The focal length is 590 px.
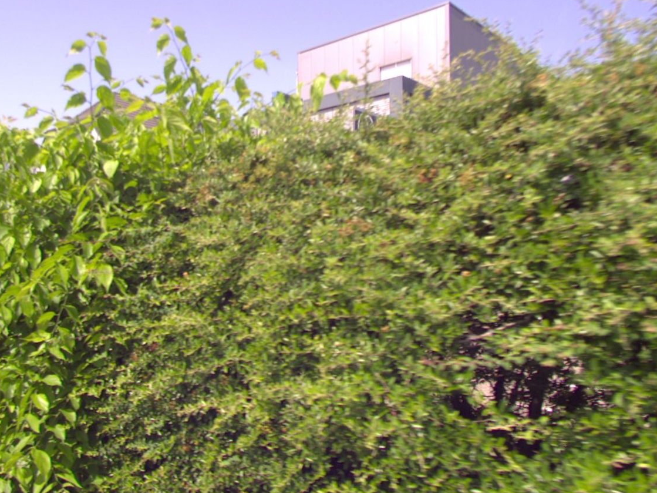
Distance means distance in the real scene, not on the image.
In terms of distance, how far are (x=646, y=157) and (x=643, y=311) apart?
38cm

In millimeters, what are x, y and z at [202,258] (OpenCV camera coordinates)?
(-491, 45, 2232)

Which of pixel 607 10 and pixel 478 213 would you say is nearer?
pixel 478 213

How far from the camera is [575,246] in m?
1.39

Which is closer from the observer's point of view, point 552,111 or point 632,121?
point 632,121

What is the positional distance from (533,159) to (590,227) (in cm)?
27

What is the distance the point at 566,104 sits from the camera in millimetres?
1682

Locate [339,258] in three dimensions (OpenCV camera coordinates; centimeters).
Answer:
(3, 4, 180)

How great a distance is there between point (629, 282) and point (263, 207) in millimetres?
1498

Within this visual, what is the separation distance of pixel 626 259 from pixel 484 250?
296 mm

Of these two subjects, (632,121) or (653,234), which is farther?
(632,121)

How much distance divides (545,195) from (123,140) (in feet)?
121

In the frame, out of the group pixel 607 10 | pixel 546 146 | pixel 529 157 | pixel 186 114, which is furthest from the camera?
pixel 186 114

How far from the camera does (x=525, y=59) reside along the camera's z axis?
7.05 feet

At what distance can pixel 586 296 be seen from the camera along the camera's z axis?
1.42m

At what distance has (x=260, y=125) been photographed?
321cm

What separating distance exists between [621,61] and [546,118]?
0.22m

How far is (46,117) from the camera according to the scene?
7.80ft

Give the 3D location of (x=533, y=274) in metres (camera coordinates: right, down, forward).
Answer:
(0.48, 0.06, 1.47)

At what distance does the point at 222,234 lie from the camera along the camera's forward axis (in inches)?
91.6

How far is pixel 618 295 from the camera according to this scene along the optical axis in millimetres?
1328

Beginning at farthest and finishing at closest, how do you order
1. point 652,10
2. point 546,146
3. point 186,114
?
point 186,114 > point 652,10 > point 546,146

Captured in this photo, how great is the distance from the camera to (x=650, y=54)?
145 cm
